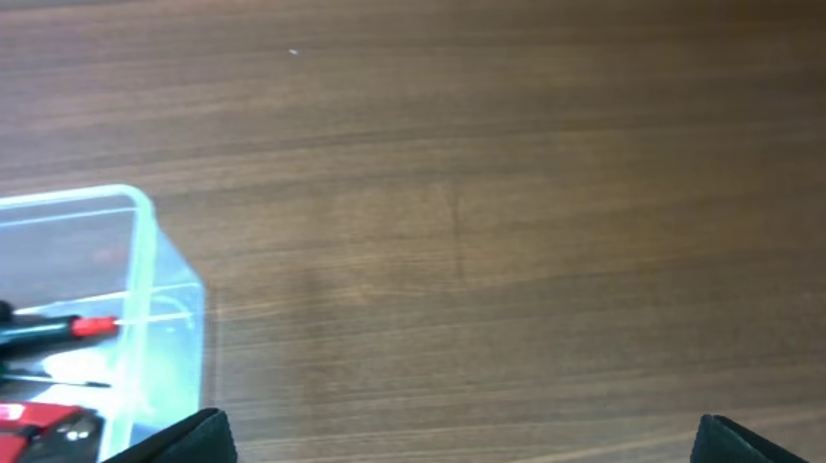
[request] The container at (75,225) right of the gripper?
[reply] no
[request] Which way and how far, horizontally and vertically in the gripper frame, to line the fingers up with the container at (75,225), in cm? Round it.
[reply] 22 centimetres to the left, then 2 centimetres down.
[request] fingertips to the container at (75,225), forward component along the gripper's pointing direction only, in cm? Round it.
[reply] Roughly 18 centimetres.
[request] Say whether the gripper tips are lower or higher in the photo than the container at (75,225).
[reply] Lower.
